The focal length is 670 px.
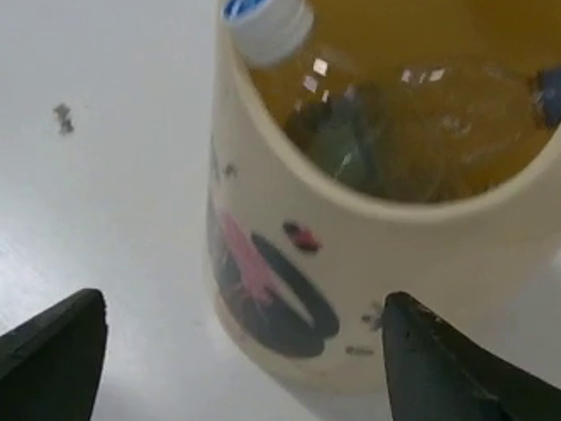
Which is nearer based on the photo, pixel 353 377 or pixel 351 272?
pixel 351 272

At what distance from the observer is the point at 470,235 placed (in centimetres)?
22.9

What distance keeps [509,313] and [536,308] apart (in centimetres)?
2.3

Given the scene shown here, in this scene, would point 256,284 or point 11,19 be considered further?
point 11,19

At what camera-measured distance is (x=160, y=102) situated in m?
0.56

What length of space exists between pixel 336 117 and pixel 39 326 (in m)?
0.22

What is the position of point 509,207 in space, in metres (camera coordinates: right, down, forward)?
(0.073, -0.001, 0.214)

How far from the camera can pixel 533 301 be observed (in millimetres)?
517

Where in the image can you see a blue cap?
(268,17)

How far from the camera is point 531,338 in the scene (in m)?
0.50

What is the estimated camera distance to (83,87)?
1.849 ft

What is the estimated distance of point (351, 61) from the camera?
32.2 centimetres

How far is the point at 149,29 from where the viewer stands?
59.9 centimetres

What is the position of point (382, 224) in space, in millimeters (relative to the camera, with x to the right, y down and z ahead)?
(37, 5, 243)

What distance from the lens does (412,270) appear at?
0.874 feet

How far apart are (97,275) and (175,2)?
274mm

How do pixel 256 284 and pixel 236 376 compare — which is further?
pixel 236 376

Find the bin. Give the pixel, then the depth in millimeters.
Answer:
(422,228), 233 millimeters

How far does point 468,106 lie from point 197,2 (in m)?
0.35
